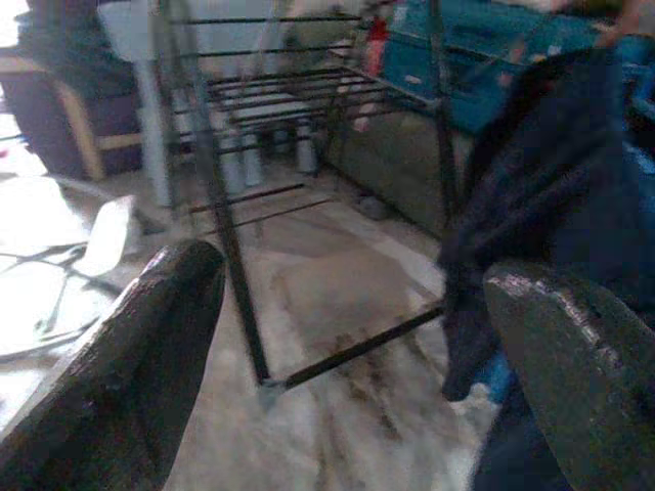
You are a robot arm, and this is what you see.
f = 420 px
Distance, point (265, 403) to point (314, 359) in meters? approximately 0.155m
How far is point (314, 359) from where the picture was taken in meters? approximately 0.927m
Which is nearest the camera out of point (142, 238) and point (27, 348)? point (27, 348)
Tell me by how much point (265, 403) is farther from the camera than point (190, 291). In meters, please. approximately 0.738m
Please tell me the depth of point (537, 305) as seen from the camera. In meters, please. approximately 0.081m
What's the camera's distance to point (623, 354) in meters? approximately 0.063m
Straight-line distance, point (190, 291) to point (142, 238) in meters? approximately 1.244m
